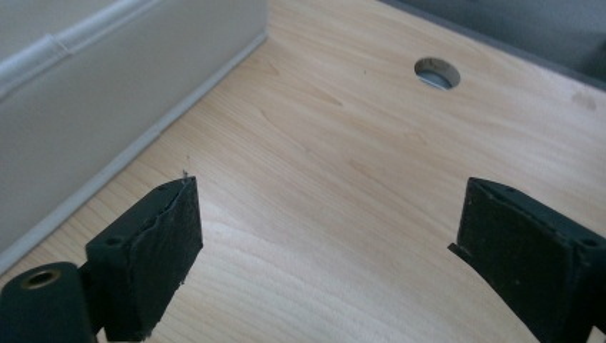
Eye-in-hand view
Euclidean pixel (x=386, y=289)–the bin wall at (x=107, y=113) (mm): 219
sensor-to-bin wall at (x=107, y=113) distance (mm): 202
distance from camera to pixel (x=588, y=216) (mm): 250
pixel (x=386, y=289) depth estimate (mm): 210
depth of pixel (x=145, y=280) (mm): 65
